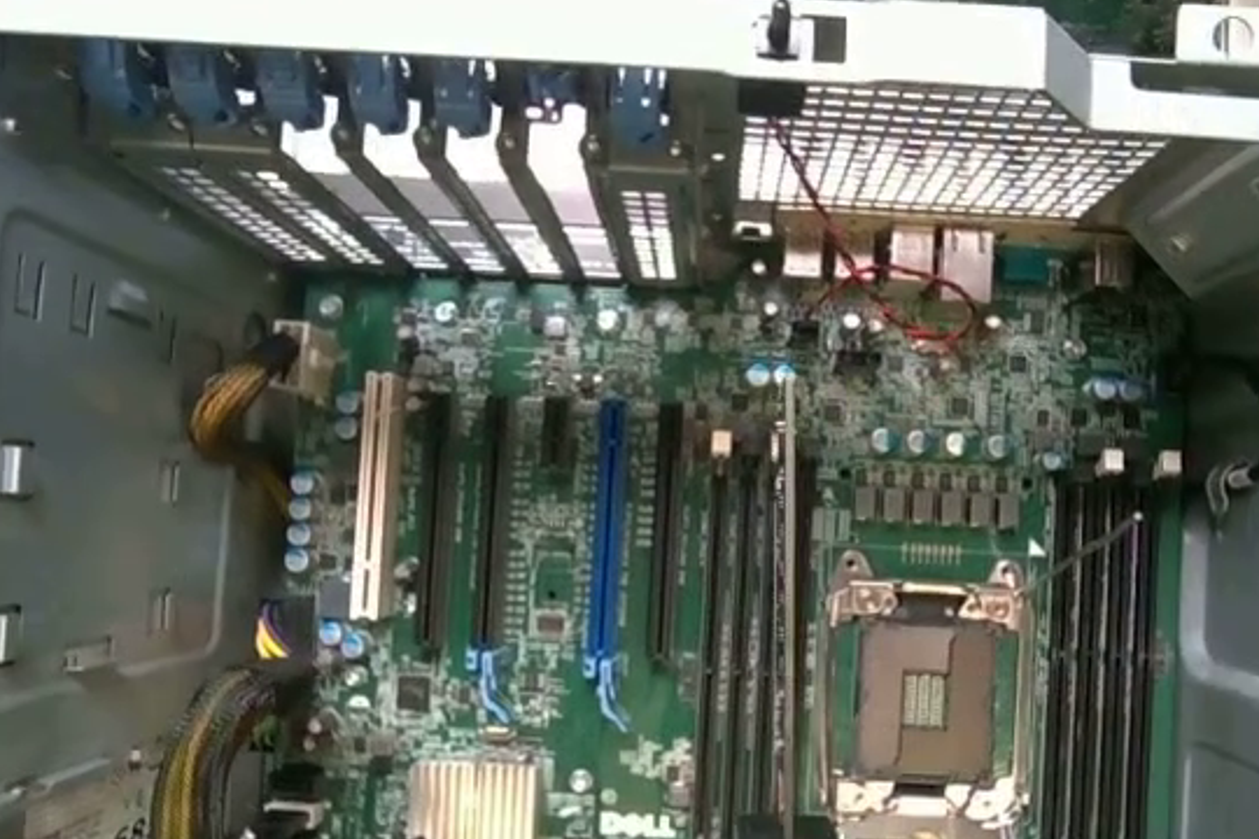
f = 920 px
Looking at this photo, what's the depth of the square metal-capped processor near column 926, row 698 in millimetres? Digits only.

328

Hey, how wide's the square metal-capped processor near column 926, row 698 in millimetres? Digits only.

48

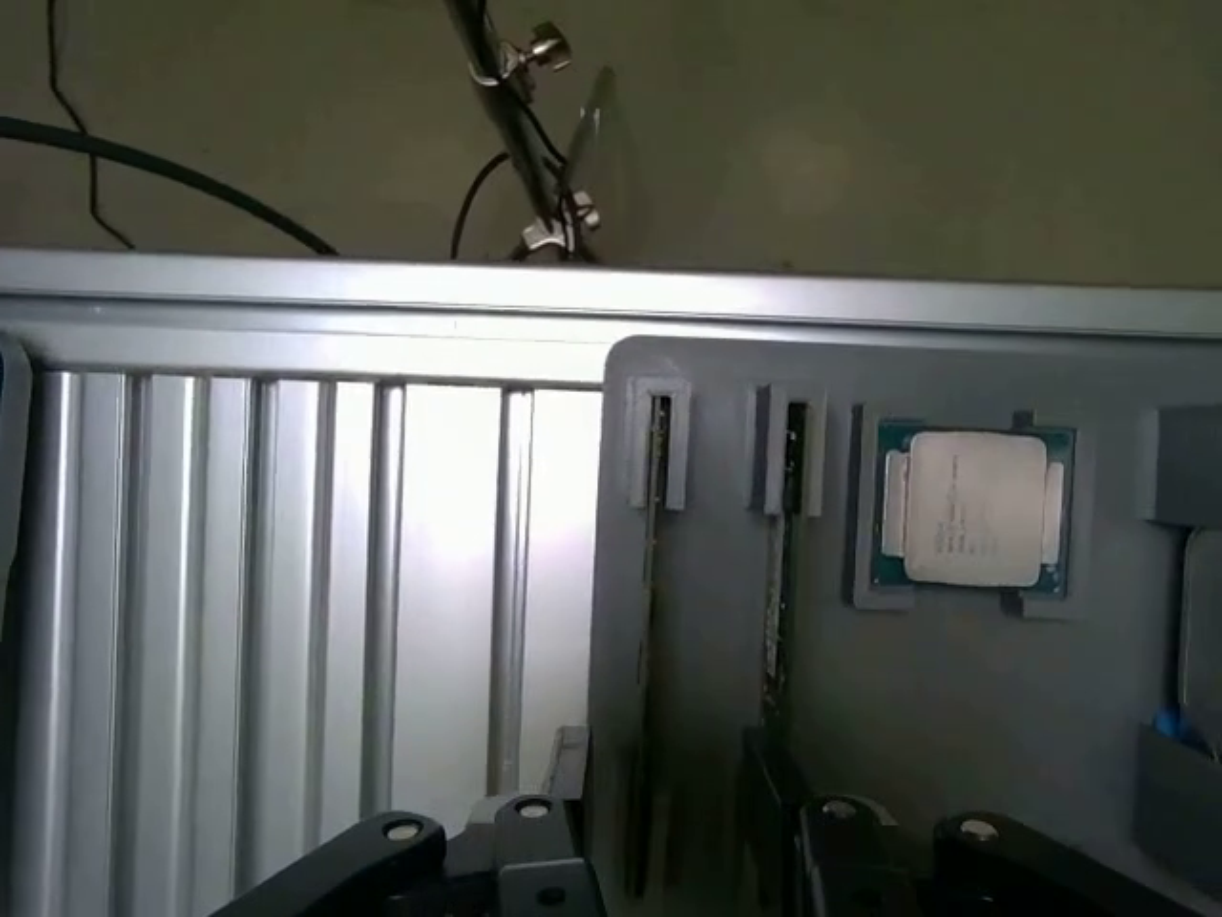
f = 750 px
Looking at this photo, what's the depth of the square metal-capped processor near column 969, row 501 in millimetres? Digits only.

206

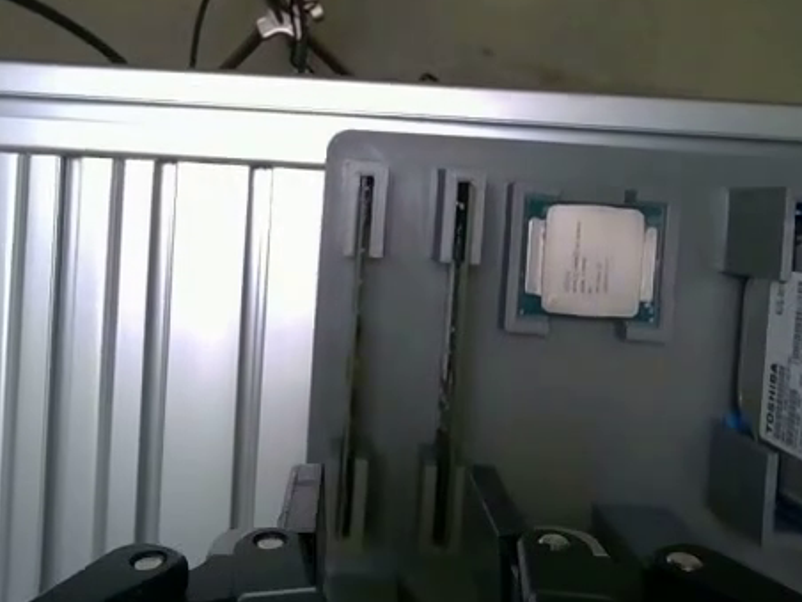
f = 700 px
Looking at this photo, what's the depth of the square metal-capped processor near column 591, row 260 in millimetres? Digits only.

265

